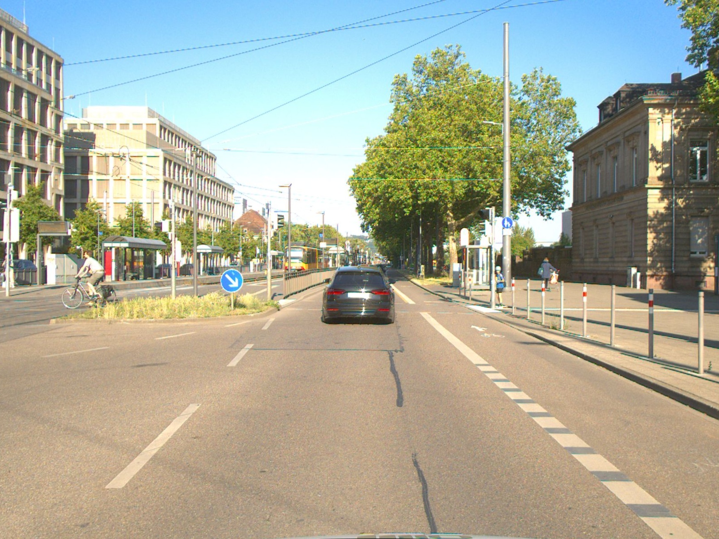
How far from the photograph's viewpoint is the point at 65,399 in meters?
8.26

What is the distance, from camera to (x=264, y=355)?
12.3 meters

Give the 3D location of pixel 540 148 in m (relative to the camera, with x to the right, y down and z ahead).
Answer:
(13.62, -8.68, 54.20)

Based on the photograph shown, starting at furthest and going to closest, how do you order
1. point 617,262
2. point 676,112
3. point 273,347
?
1. point 617,262
2. point 676,112
3. point 273,347

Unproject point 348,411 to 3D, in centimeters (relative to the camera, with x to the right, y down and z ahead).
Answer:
(-12, 144, 777)

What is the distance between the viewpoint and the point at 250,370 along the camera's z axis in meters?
10.6

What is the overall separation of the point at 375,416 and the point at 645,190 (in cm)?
3553

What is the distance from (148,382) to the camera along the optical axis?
9.41 meters

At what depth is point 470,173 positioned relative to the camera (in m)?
55.1

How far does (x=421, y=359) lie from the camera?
12157mm

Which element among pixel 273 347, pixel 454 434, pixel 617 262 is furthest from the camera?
pixel 617 262

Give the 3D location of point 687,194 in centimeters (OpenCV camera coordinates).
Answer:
(1758, -385, 3851)

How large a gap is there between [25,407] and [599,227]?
4429cm

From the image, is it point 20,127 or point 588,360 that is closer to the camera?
point 588,360

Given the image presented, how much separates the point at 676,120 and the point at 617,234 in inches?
305

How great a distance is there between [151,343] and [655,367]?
29.5 ft

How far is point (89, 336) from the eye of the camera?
15.0 metres

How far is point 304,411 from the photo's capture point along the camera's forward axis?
777 cm

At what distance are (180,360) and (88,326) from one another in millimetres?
6770

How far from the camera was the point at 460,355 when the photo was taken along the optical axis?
12720 mm

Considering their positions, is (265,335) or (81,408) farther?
(265,335)

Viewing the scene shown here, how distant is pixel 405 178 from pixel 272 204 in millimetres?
29779
